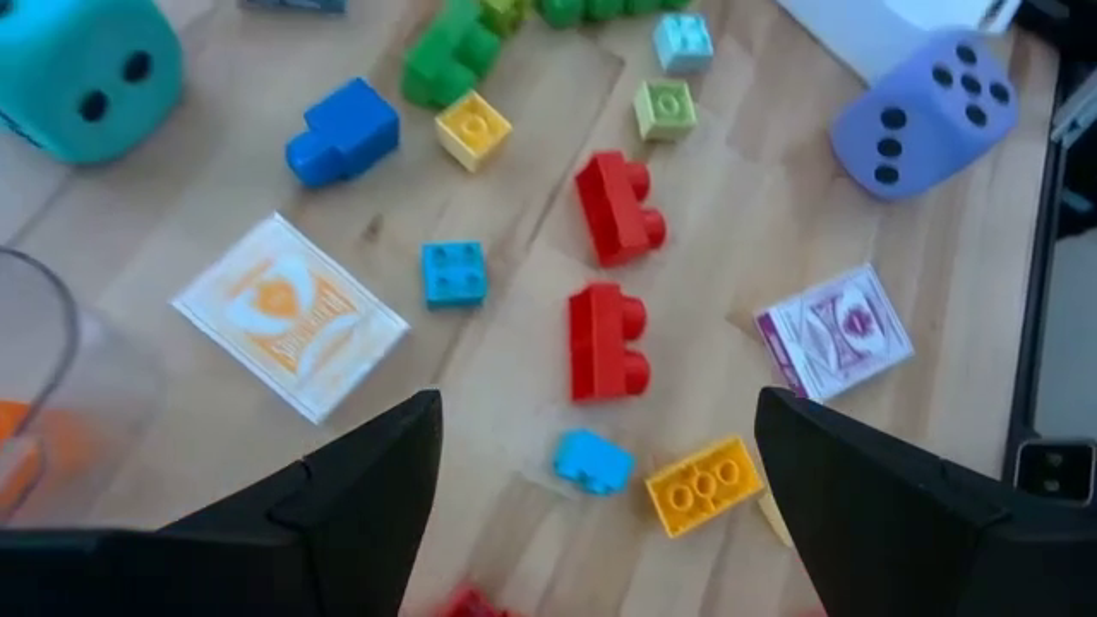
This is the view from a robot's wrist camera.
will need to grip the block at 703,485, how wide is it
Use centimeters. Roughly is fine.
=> Just about 3 cm.
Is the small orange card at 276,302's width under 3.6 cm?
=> No.
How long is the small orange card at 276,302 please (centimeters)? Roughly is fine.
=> Around 9 cm, longest side.
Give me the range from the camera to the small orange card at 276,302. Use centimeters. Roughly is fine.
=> I'd say 27 cm.
